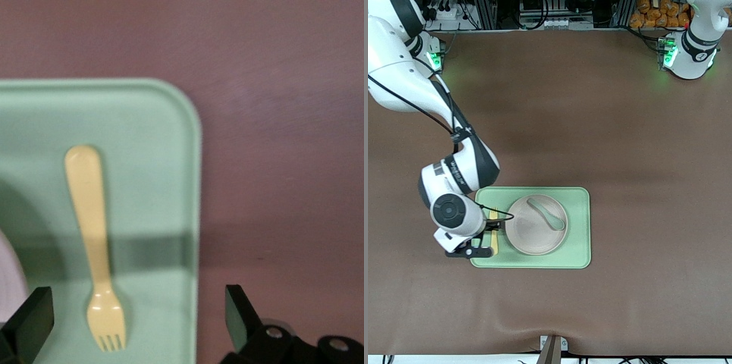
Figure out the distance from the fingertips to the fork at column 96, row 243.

About 5.3 centimeters.

